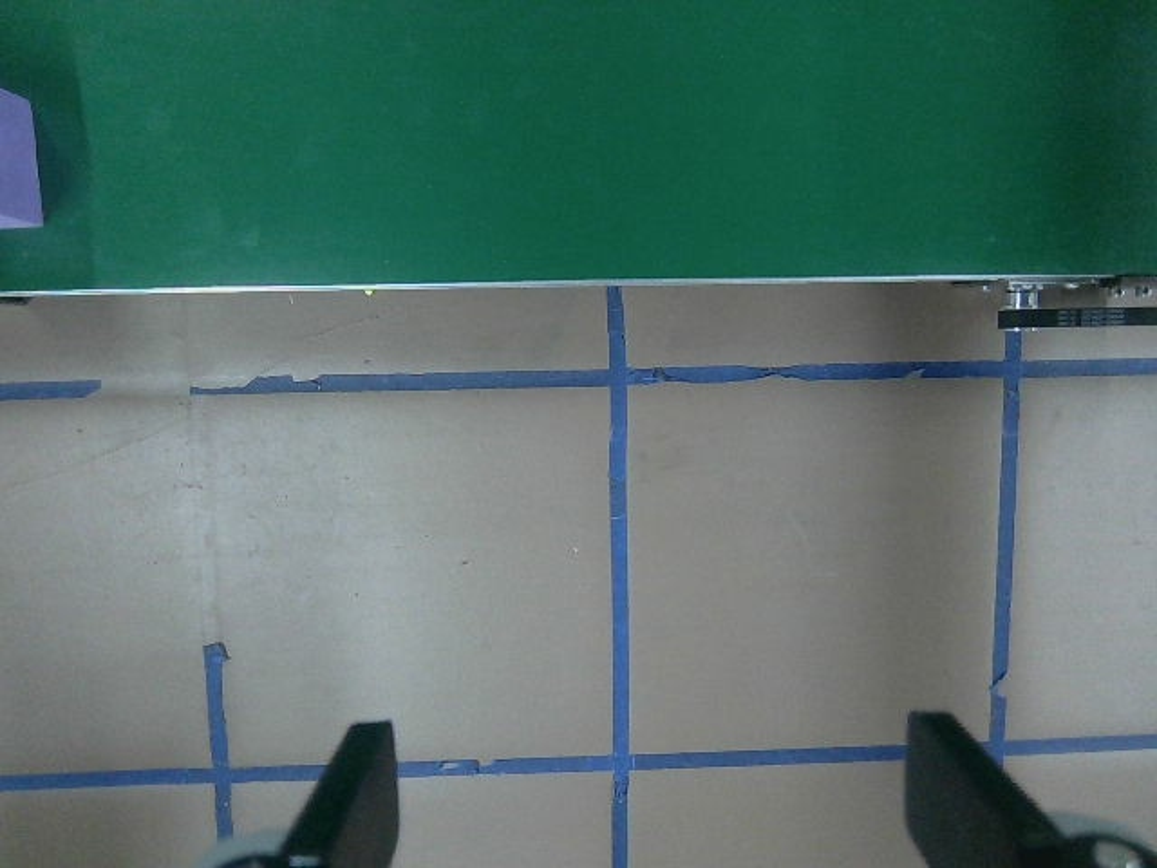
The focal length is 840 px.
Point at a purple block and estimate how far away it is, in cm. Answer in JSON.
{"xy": [22, 212], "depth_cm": 39.2}
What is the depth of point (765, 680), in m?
0.52
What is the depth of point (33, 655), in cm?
50.7
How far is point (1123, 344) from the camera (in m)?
0.51
